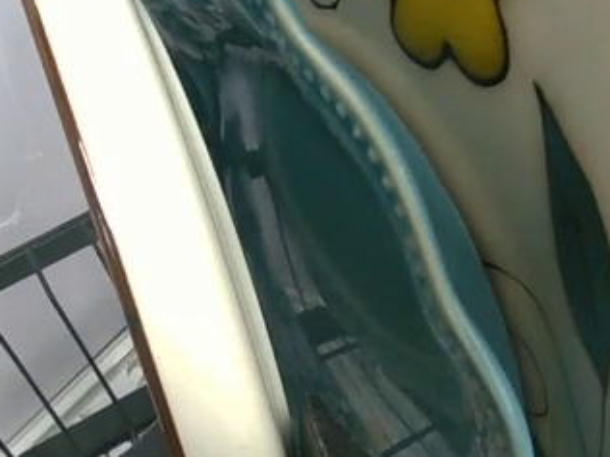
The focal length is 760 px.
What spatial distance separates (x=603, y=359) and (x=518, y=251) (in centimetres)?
2.6

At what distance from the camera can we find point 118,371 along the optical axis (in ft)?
1.735

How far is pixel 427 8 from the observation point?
5.33 inches

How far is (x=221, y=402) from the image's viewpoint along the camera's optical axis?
0.094 metres

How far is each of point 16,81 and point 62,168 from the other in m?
0.068

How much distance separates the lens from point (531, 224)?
0.132 m

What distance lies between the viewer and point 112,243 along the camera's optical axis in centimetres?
8.7

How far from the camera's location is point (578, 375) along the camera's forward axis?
0.133 metres

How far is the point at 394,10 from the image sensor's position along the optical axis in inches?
5.73

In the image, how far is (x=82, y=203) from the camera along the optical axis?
1.510ft

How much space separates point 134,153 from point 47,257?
0.204m

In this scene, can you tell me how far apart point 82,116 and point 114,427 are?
386 millimetres

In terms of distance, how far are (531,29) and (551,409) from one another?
75 millimetres

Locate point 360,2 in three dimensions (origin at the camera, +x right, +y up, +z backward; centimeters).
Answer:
(1.1, 4.4, -15.5)

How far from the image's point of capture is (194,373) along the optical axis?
0.299 ft

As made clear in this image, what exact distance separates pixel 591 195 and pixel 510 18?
0.029m

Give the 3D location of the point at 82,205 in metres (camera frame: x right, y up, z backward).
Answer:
(-0.136, 0.014, -0.460)

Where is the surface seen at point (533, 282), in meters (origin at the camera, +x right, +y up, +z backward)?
(0.041, -0.010, -0.138)
